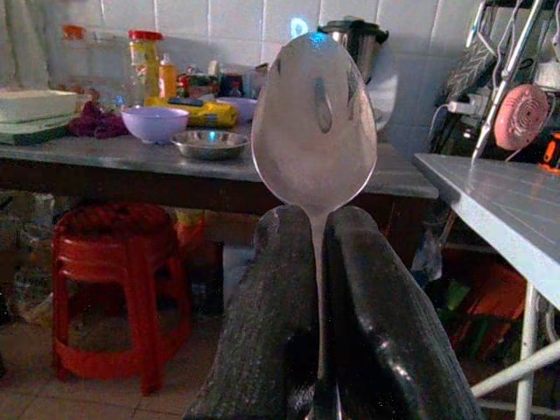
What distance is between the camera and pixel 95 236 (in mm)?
869

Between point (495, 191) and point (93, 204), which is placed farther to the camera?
point (93, 204)

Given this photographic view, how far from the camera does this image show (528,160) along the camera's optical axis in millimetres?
871

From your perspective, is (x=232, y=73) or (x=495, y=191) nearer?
(x=495, y=191)

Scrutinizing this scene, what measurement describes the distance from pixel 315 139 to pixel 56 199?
52.52 inches

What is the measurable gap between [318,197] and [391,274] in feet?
0.168

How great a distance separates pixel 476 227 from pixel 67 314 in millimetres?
989

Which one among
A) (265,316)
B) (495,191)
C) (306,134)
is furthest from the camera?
(495,191)

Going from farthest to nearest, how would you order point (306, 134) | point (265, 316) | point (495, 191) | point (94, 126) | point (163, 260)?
point (163, 260)
point (94, 126)
point (495, 191)
point (306, 134)
point (265, 316)

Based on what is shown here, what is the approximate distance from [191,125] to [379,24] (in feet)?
2.213

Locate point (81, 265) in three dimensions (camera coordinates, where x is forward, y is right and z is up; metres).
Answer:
(0.861, -0.475, -0.150)

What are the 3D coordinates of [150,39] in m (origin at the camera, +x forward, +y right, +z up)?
(1.103, -0.394, 0.508)

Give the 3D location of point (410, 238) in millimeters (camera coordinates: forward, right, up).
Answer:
(644, 241, -63)

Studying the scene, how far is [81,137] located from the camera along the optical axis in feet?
2.471

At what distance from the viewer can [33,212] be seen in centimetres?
116.9

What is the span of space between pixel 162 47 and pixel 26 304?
37.90 inches

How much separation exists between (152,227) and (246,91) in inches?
21.35

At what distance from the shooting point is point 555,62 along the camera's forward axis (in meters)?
0.908

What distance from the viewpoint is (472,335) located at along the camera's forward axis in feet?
3.554

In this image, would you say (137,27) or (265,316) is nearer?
(265,316)

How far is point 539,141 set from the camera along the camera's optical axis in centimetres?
84.9

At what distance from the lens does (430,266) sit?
0.883m

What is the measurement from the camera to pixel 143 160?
0.632 metres
